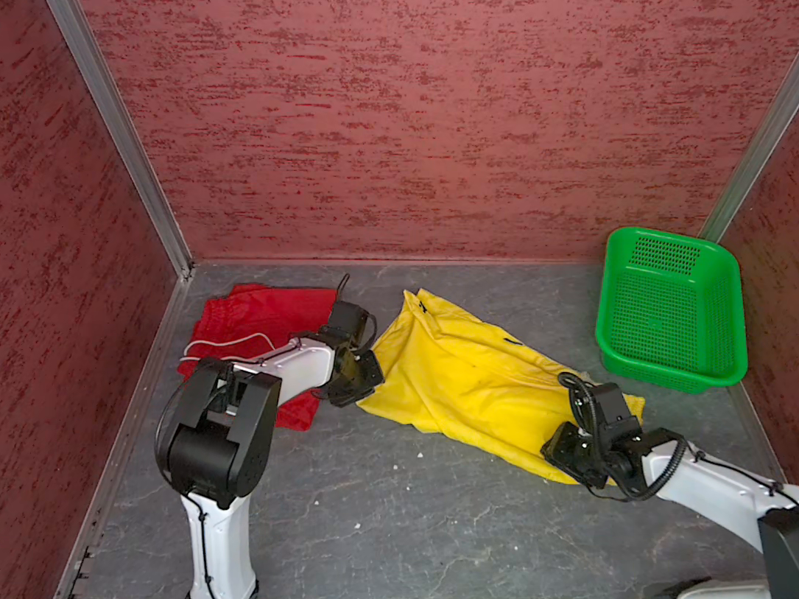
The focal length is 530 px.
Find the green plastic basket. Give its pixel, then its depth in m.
(671, 314), 1.137 m
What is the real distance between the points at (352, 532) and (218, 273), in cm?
67.1
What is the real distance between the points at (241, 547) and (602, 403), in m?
0.49
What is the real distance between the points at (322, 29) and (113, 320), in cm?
64.3
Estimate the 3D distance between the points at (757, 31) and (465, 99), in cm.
48.6
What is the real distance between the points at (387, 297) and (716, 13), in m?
0.77
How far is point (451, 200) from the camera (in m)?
1.13
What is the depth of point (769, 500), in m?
0.49
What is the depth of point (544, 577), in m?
0.81
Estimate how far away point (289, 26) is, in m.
0.86
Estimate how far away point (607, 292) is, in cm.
106.8
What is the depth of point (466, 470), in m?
0.92
